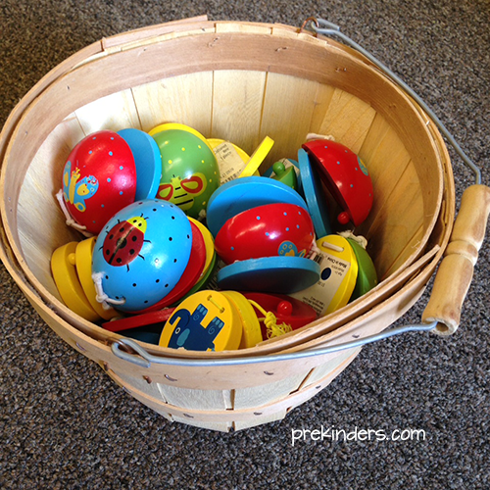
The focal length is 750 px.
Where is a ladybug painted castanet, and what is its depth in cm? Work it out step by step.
Location: (142, 254)
Edges: (113, 304), (171, 204)
Span in pixels = √((171 - 113)² + (304 - 204)²) = 116 px
True span ≈ 5.6 cm
Depth = focal length × true span / span in pixels = 750 × 5.6 / 116 = 36.2 cm
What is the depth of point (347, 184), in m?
0.401
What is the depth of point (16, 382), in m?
0.443
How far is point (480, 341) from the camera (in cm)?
46.7
